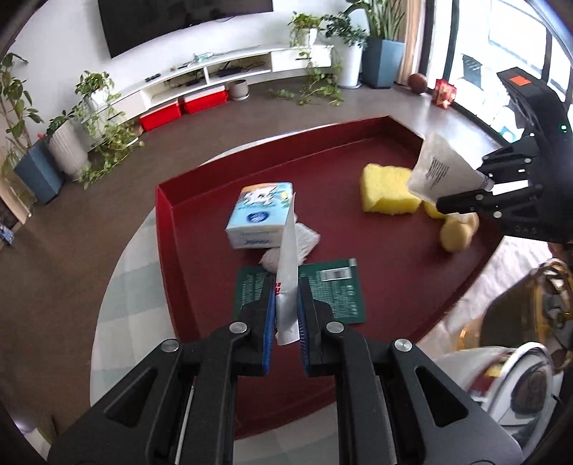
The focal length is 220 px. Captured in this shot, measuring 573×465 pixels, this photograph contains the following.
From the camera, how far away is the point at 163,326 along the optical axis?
164mm

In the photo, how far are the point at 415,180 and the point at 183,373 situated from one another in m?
0.217

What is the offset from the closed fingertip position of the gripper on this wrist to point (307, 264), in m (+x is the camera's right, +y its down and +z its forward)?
(0.021, -0.003, 0.062)

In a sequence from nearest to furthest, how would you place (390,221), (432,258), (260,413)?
(260,413) < (432,258) < (390,221)

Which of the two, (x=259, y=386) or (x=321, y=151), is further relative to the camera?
(x=321, y=151)

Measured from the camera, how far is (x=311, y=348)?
0.228ft

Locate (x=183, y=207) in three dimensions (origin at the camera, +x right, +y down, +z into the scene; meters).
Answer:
(-0.121, -0.025, 0.245)

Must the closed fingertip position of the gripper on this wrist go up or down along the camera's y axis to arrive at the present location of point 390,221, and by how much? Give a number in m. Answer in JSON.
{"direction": "up", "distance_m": 0.042}

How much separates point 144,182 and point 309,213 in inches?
46.21

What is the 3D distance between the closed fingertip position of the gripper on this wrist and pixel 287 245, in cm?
2.5

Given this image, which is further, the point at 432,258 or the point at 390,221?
the point at 390,221

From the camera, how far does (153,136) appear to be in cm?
133.4

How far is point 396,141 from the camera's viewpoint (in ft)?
0.976

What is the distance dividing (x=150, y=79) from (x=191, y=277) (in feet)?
5.566

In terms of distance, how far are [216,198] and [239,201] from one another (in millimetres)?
61

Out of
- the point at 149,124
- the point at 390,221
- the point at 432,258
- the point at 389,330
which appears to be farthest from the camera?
the point at 149,124

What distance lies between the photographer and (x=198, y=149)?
1.161 meters

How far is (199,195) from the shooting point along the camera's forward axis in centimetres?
25.2

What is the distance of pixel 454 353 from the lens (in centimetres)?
12.9

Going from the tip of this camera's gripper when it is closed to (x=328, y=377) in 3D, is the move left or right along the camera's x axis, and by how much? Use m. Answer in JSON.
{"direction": "right", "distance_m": 0.034}

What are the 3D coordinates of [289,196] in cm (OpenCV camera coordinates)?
(0.4, -2.9, 20.4)

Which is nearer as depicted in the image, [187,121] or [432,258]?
[432,258]

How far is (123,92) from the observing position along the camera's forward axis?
3.529 feet

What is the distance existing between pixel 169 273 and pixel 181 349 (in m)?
0.120

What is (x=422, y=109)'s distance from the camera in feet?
4.803

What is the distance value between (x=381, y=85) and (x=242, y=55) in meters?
1.331

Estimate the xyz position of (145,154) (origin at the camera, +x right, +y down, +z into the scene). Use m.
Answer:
(-0.929, -0.495, 1.207)
